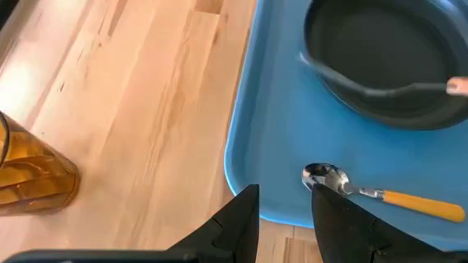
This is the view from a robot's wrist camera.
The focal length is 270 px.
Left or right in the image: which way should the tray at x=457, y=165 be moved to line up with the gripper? Left
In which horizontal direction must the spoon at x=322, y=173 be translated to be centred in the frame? Left
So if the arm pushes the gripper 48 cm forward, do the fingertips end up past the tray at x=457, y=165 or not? Yes
